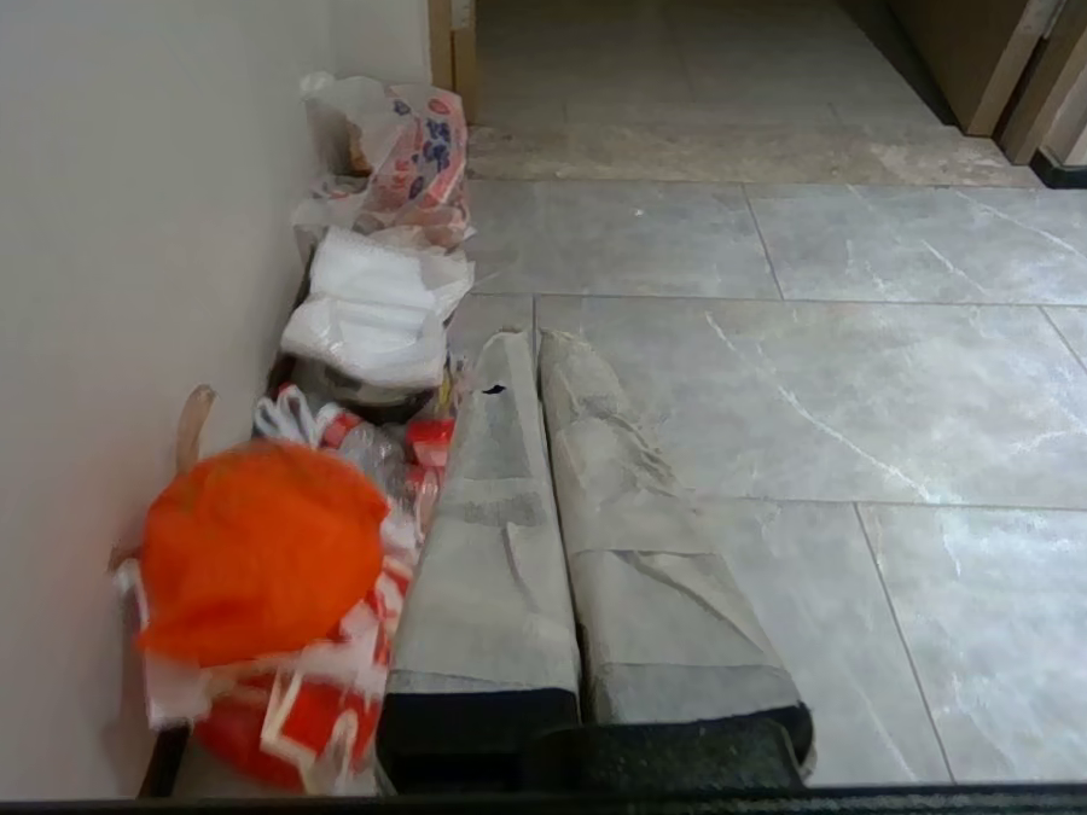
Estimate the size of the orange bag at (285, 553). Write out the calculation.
Real size ≈ 19.2 cm
Endpoints: (140, 553), (381, 553)
Size in pixels = 381 - 140 = 241 px
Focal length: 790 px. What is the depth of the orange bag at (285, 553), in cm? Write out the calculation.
Depth = focal length × real size / size in pixels = 790 × 19.2 / 241 = 62.9 cm
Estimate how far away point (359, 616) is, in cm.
64.1
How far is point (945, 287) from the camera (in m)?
1.287
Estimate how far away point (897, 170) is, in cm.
155.7
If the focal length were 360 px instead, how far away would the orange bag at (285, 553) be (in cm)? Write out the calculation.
Depth = focal length × real size / size in pixels = 360 × 19.2 / 241 = 28.7 cm
